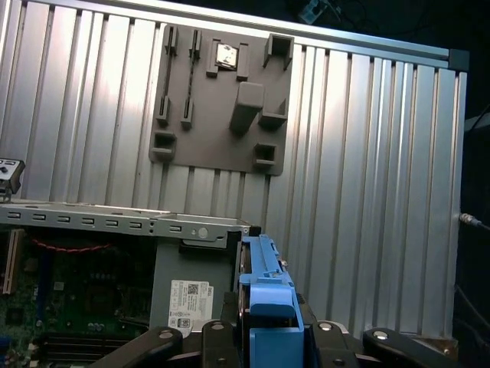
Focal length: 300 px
How far is the green motherboard near x=76, y=307 from where the picture was taken? Use mm.
420 mm.
Q: distance between the open computer case near x=115, y=219 and the grey fixture plate near x=219, y=100? Use mm.
261 mm.
Pick the nearer of the grey power supply near x=188, y=295 and the disk near x=264, y=284.
The disk.
What's the actual width across the grey fixture plate near x=219, y=100? Use mm.
200 mm.
